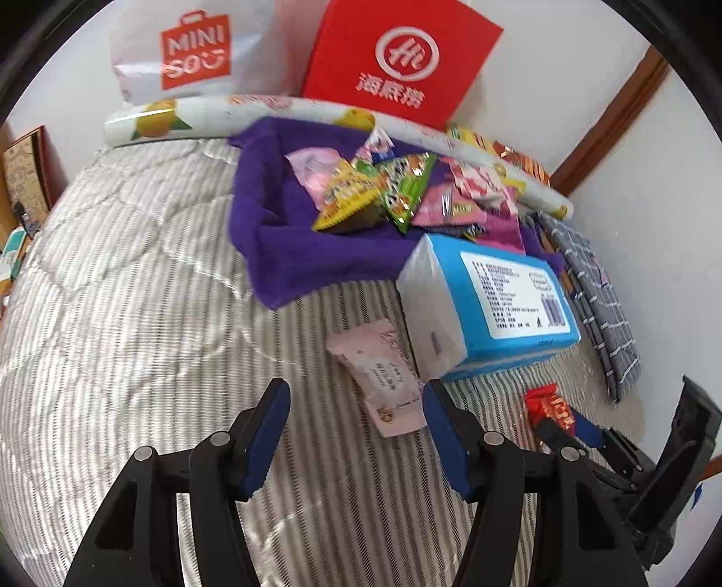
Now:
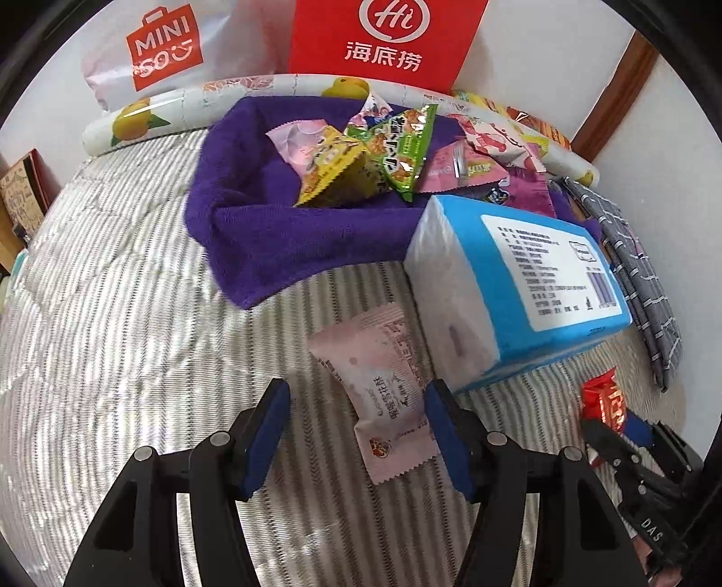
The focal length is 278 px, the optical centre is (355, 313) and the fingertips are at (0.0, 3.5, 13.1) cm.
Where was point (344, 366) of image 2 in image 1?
[353, 356]
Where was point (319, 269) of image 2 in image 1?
[332, 282]
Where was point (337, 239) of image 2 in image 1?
[351, 260]
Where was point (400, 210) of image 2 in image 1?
[398, 242]
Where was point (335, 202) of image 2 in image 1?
[346, 229]
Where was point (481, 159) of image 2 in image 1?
[465, 201]
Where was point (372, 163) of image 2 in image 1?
[378, 199]
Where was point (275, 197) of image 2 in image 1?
[294, 215]
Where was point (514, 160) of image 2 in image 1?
[492, 203]
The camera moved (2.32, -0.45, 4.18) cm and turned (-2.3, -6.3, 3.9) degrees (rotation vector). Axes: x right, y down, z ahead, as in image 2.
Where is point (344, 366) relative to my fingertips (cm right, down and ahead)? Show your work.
Same point in image 1: (353, 356)
Lens distortion: small
Without the rotation = (353, 356) rotated by (2.3, 6.3, -3.9) degrees = (386, 344)
Disparity in x = 386 - 344 = 42 px
Pixels from centre = 386 - 355 = 31 px
Depth = (focal length * move right - pixels from centre * move ahead) / disparity = (278 * 2.32 - 31 * 4.18) / 42 = (644.96 - 129.58) / 42 = 515.38 / 42 = 12.3 cm
Right of the camera = (x - centre x) * depth / focal length = (344 - 355) * 12.3 / 278 = -0.5 cm
Down from the camera = (y - centre y) * depth / focal length = (366 - 313) * 12.3 / 278 = 2.3 cm
Offset = (right, down, depth) - fingertips = (-0.5, 2.3, 12.3) - (0.0, 3.5, 13.1) = (-0.5, -1.2, -0.8) cm
Between the fingers? maybe
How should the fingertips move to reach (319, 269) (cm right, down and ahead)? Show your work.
Same point in image 1: (332, 282)
Lens distortion: small
Without the rotation = (332, 282) rotated by (2.3, 6.3, -3.9) degrees = (360, 271)
Disparity in x = 360 - 319 = 41 px
Pixels from centre = 360 - 355 = 5 px
Depth = (focal length * move right - pixels from centre * move ahead) / disparity = (278 * 2.32 - 5 * 4.18) / 41 = (644.96 - 20.9) / 41 = 624.06 / 41 = 15.2 cm
Right of the camera = (x - centre x) * depth / focal length = (319 - 355) * 15.2 / 278 = -2.0 cm
Down from the camera = (y - centre y) * depth / focal length = (269 - 313) * 15.2 / 278 = -2.4 cm
Offset = (right, down, depth) - fingertips = (-2.0, -2.4, 15.2) - (0.0, 3.5, 13.1) = (-2.0, -5.9, 2.1) cm
Between the fingers? no
